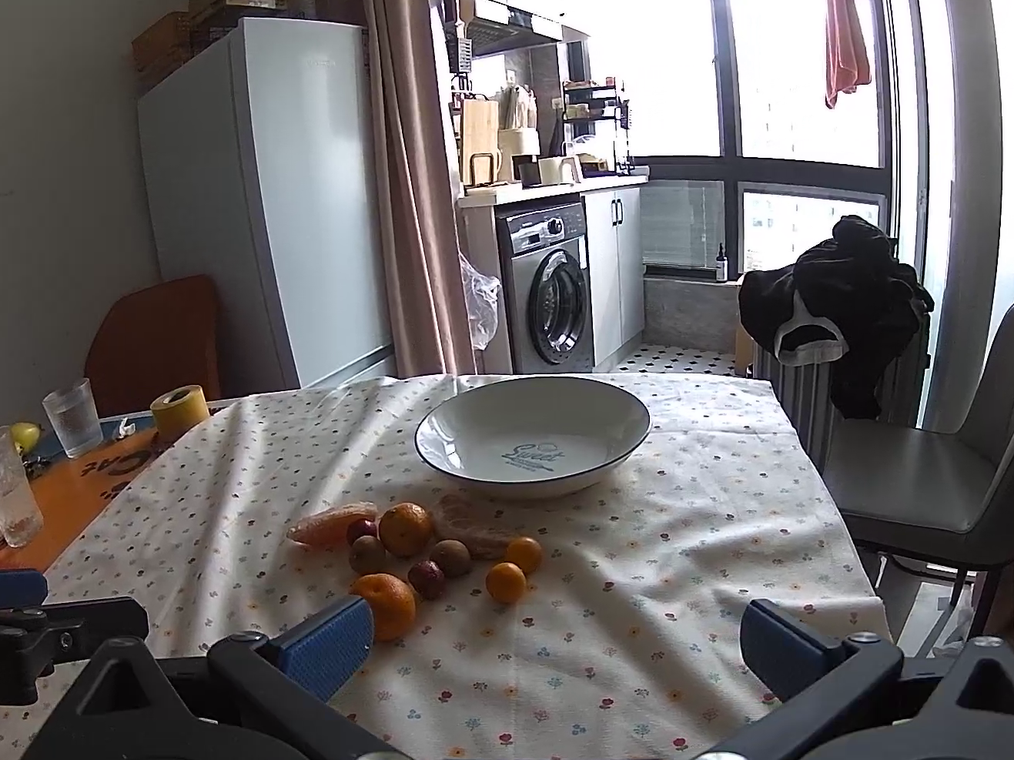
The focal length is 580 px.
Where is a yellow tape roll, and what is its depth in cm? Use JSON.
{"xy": [180, 410], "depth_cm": 62.7}
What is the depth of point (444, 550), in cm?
37.6
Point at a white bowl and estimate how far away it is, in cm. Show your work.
Location: (527, 437)
Edge pixels: (417, 448), (649, 426)
Size in the image = sqrt((649 - 417)^2 + (448 - 426)^2) = 233 px
True size: about 19.8 cm
Depth = focal length * true size / size in the image = 580 * 19.8 / 233 = 49.3 cm
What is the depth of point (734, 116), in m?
2.316
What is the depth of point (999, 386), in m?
0.924
